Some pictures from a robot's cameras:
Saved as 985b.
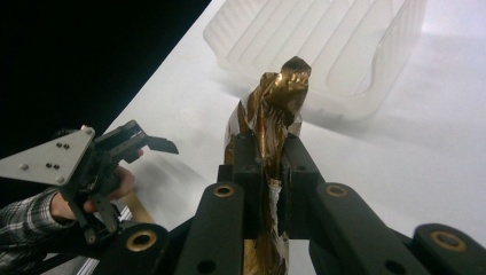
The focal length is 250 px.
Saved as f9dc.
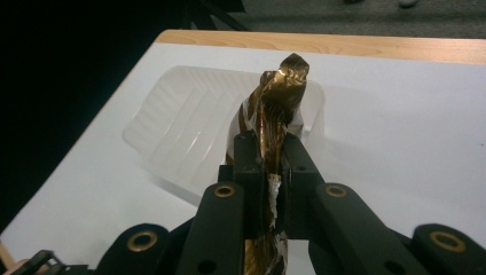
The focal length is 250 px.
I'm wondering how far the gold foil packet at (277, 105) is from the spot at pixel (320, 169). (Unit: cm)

21.8

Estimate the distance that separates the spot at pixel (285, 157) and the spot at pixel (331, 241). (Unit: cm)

3.4

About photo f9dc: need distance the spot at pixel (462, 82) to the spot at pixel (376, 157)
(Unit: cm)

13.2

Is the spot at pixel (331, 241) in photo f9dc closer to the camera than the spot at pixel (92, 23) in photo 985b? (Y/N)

Y

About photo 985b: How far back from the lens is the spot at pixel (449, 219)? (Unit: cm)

18.9

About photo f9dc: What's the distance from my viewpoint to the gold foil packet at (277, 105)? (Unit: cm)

9.5

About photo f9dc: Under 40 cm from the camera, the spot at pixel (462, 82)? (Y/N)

Y

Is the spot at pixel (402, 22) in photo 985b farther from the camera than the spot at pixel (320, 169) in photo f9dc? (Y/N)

N

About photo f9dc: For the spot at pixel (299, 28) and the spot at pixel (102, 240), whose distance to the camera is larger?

spot at pixel (299, 28)

